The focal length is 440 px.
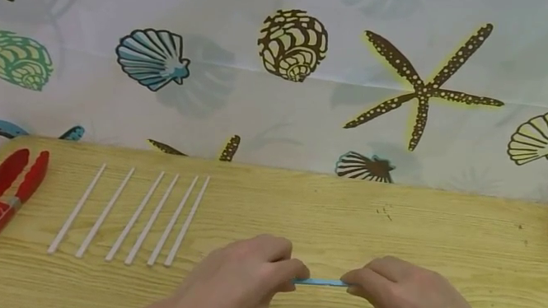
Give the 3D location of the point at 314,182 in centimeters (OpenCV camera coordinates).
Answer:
(6.3, 4.9, 66.1)

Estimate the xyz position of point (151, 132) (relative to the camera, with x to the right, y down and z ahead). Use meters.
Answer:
(-0.180, -0.034, 0.670)

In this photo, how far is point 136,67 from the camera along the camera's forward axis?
0.58 m

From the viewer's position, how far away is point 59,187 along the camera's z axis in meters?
0.64

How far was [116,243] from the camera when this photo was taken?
55.7 centimetres

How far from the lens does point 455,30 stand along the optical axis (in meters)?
0.48

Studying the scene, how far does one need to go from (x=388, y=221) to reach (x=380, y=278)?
25.0 centimetres

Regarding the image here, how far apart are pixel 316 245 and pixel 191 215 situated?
0.17 metres

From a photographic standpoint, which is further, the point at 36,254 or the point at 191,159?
the point at 191,159

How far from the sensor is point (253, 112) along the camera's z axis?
614 mm

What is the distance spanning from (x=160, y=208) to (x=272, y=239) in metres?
0.26

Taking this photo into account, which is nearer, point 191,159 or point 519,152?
point 519,152

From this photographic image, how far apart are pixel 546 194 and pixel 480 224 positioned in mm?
132

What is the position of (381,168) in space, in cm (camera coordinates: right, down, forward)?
(16.4, 2.4, 65.3)

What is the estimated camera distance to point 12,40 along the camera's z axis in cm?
56.6

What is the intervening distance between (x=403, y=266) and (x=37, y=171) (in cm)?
50.1

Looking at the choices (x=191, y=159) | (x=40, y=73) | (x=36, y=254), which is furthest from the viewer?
(x=191, y=159)

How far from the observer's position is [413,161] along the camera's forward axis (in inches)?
25.04

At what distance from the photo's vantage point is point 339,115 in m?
0.59

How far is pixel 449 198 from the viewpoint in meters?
0.65

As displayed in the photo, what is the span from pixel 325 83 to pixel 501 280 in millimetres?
369

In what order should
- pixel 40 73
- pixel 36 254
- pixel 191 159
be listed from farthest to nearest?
pixel 191 159
pixel 40 73
pixel 36 254
